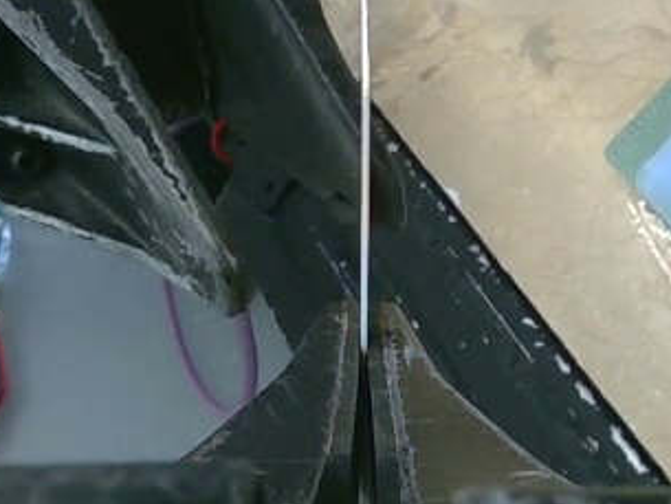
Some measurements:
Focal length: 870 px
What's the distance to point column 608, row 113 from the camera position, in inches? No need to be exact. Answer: 12 in
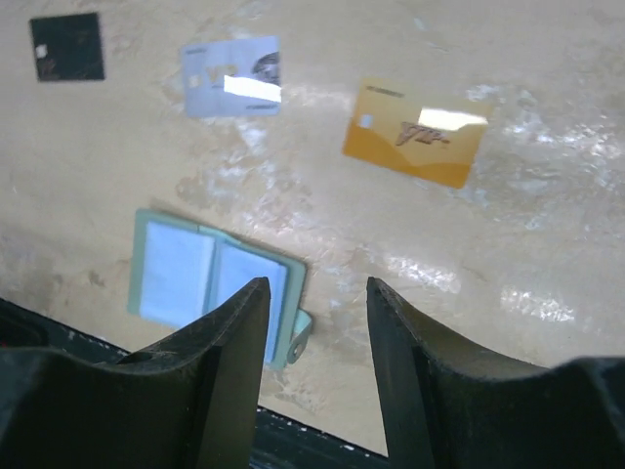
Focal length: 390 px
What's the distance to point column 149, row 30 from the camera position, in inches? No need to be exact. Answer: 12 in
